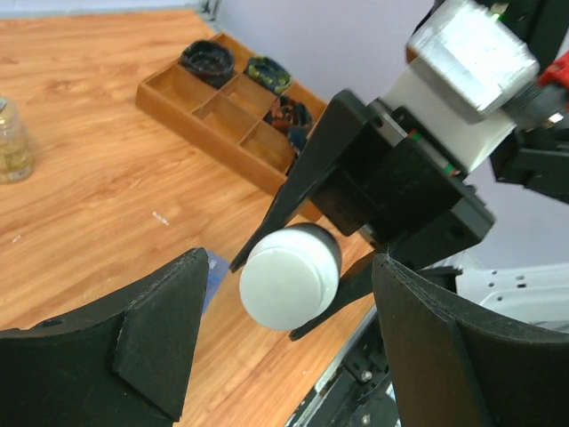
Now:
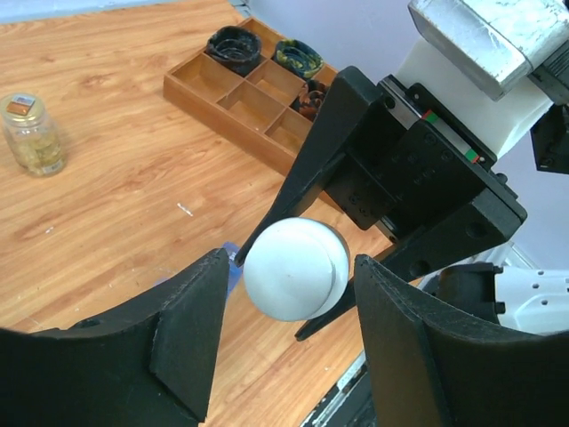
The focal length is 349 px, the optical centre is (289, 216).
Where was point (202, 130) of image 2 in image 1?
[175, 140]
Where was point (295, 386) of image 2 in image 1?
[275, 391]
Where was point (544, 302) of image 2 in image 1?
[499, 298]
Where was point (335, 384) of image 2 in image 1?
[313, 387]
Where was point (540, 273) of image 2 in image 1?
[494, 273]
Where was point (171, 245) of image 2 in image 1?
[147, 254]
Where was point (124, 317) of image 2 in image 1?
on the gripper
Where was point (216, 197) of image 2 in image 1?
[191, 207]
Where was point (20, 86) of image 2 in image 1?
out of view
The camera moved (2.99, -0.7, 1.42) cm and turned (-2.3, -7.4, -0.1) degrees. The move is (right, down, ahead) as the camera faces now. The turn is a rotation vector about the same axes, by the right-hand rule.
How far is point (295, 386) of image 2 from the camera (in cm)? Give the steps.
Match in image 1: (275, 391)
Lens distortion: small
Corrected for the turn = (275, 391) rotated by (2.3, 7.4, 0.1) degrees = (320, 374)
Shift in x = 320 - 295 = 25 px
Pixels from centre = 320 - 289 = 31 px
Depth = (focal length * move right - pixels from centre * move ahead) / shift = (349 * 2.99 - 31 * 1.42) / 25 = (1043.51 - 44.02) / 25 = 999.49 / 25 = 40.0 cm
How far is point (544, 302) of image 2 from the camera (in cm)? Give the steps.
Match in image 1: (499, 298)
Lens distortion: small
Corrected for the turn = (499, 298) rotated by (2.3, 7.4, 0.1) degrees = (563, 291)
Shift in x = 563 - 544 = 19 px
Pixels from centre = 563 - 289 = 274 px
Depth = (focal length * move right - pixels from centre * move ahead) / shift = (349 * 2.99 - 274 * 1.42) / 19 = (1043.51 - 389.08) / 19 = 654.43 / 19 = 34.4 cm
